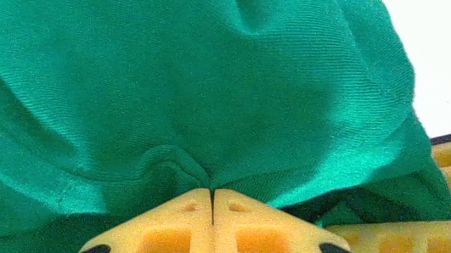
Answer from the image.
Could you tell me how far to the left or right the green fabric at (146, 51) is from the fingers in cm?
Left 1.9 centimeters.
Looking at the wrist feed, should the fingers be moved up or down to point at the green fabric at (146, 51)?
Up.
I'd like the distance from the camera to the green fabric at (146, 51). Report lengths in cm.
9.5 centimeters.
